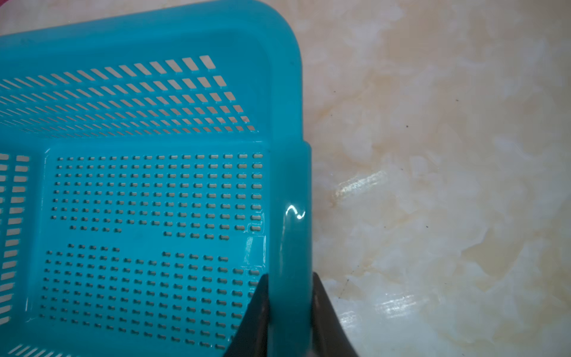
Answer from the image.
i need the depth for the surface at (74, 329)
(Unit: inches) about 7 in
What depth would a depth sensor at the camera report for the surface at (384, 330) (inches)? about 6 in
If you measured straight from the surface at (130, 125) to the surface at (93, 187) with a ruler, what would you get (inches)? about 3 in
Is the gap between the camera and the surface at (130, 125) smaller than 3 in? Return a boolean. false
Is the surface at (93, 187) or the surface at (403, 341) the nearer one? the surface at (403, 341)
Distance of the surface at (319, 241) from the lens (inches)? about 7 in
